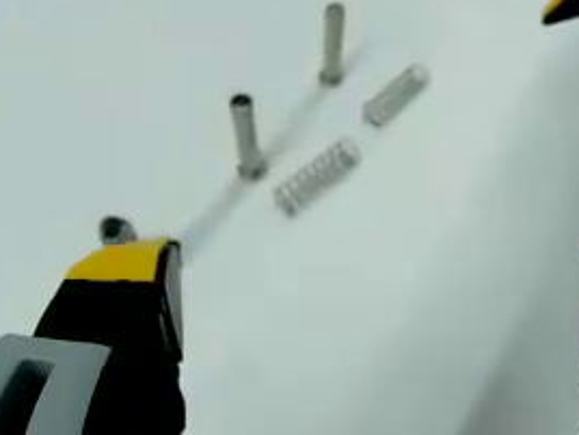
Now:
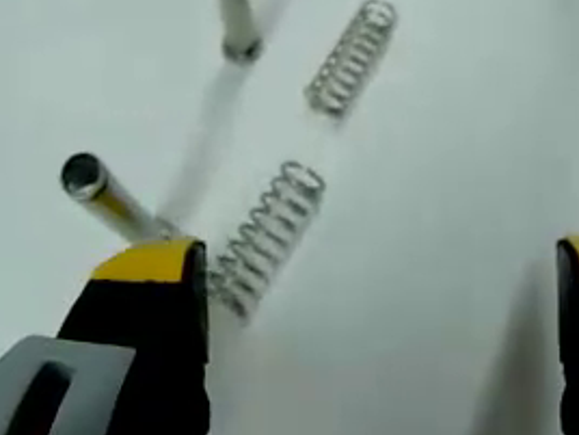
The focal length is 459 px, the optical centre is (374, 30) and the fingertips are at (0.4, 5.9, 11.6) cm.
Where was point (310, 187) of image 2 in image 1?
[349, 167]
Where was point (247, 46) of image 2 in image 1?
[333, 77]
